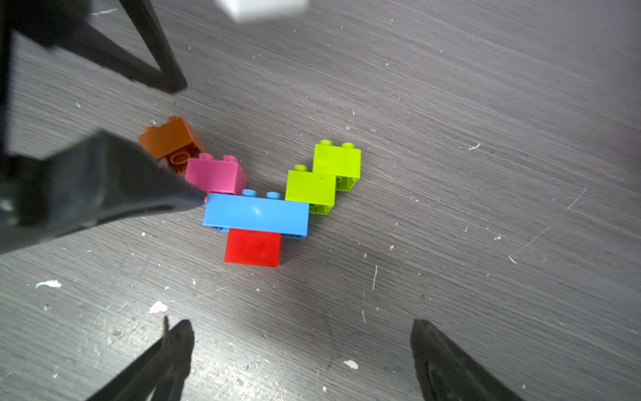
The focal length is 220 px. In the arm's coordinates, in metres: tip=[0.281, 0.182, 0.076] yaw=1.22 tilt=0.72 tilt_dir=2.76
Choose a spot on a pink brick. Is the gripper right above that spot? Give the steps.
Pink brick: pixel (217, 176)
Going straight down, the gripper lands at: (311, 305)
Error right in the picture ≈ -0.057 m
Error up in the picture ≈ 0.073 m
Picture right, in the arm's axes = (cos(yaw), sin(yaw)) = (cos(1.22), sin(1.22)) = (0.344, 0.939)
Picture up, in the arm's axes = (-sin(yaw), cos(yaw)) = (-0.939, 0.344)
Move = error right · picture right + error up · picture up = -0.057 · (0.344, 0.939) + 0.073 · (-0.939, 0.344) = (-0.088, -0.028) m
Target = tip + move = (0.281, 0.182) + (-0.088, -0.028) = (0.193, 0.154) m
Length of the move = √((-0.088)² + (-0.028)²) = 0.092 m
Lined up (within 0.02 m)? 0.092 ≥ 0.02, so no
